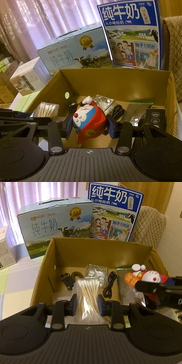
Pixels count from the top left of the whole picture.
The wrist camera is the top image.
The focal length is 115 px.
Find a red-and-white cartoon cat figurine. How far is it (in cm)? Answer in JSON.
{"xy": [89, 121], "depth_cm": 11.6}
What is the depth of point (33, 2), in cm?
94.6
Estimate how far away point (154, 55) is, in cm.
34.9
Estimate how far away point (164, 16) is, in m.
0.332
